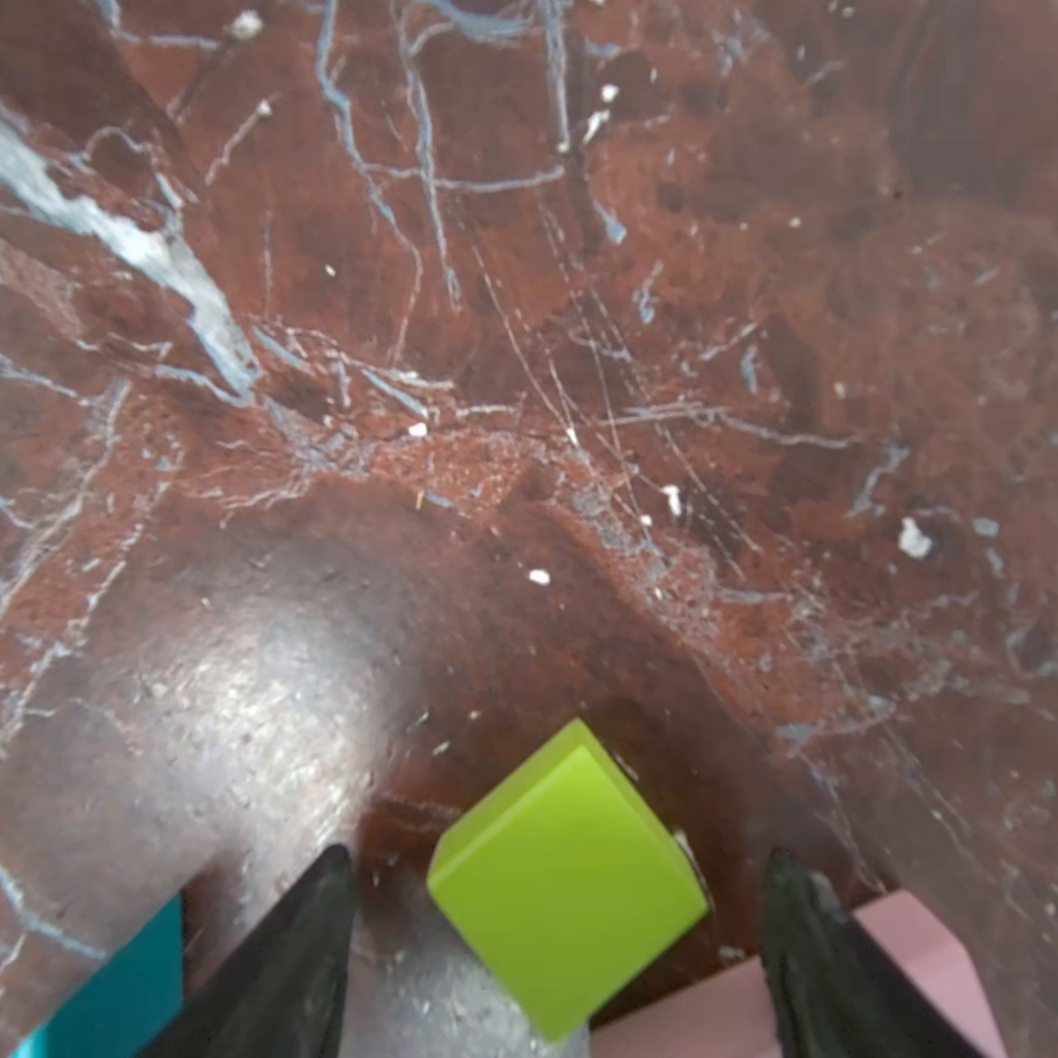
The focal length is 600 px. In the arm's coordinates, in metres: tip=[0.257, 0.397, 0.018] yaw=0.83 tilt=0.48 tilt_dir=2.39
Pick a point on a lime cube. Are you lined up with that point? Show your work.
Lime cube: pixel (564, 880)
Spot straight below the gripper: (543, 875)
Offset right in the image ≈ 0.003 m
Offset up in the image ≈ 0.003 m
Image right, in the arm's axes = (cos(yaw), sin(yaw)) = (cos(0.83), sin(0.83)) = (0.675, 0.738)
Image up, in the arm's axes = (-sin(yaw), cos(yaw)) = (-0.738, 0.675)
Move = offset right × image right + offset up × image up = 0.003 × (0.675, 0.738) + 0.003 × (-0.738, 0.675) = (0.000, 0.004) m
Goal = tip + move = (0.257, 0.397) + (0.000, 0.004) = (0.257, 0.401) m
Length of the move = √(0.000² + 0.004²) = 0.004 m
Lined up (within 0.02 m)? 0.004 < 0.02, so yes
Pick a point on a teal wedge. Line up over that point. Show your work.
Teal wedge: pixel (119, 990)
Spot straight below the gripper: (543, 875)
Offset right in the image ≈ -0.060 m
Offset up in the image ≈ -0.010 m
Image right, in the arm's axes = (cos(yaw), sin(yaw)) = (cos(0.83), sin(0.83)) = (0.675, 0.738)
Image up, in the arm's axes = (-sin(yaw), cos(yaw)) = (-0.738, 0.675)
Move = offset right × image right + offset up × image up = -0.060 × (0.675, 0.738) + (-0.010) × (-0.738, 0.675) = (-0.033, -0.051) m
Goal = tip + move = (0.257, 0.397) + (-0.033, -0.051) = (0.224, 0.346) m
Length of the move = √((-0.033)² + (-0.051)²) = 0.061 m
Lined up before moving (within 0.02 m)? 0.061 ≥ 0.02, so no
